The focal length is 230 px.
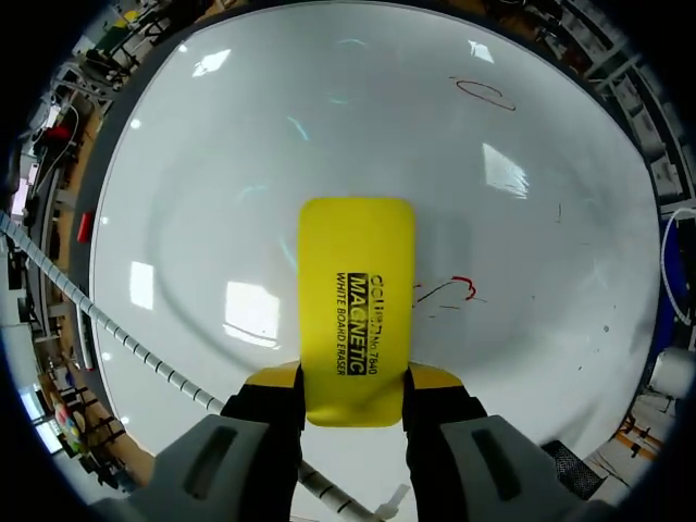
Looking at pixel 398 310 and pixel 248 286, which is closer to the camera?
pixel 398 310

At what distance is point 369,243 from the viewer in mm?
85

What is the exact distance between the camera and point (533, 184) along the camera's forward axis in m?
0.12

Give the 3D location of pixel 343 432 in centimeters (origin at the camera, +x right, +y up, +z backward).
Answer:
(-0.7, -10.6, -11.9)

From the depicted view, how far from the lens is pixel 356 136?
123 millimetres

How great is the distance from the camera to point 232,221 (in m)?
0.12

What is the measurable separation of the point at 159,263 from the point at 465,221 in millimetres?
210

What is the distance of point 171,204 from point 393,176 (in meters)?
0.16

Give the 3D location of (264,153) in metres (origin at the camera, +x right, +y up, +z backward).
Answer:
(-0.056, 0.070, -0.124)

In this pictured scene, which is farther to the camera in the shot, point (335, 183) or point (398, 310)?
point (335, 183)

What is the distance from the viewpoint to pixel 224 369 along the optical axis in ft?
0.40

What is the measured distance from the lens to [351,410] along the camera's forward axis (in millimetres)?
86

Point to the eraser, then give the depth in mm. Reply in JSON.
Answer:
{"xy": [358, 306], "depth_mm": 85}

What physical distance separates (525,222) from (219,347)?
21.5 centimetres

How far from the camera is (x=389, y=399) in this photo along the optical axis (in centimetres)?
8.7

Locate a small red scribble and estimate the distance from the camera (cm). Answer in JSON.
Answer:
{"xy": [471, 287], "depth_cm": 11.9}

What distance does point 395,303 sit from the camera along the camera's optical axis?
86 millimetres

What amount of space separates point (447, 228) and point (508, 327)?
0.247 ft

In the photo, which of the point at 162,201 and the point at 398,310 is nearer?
the point at 398,310
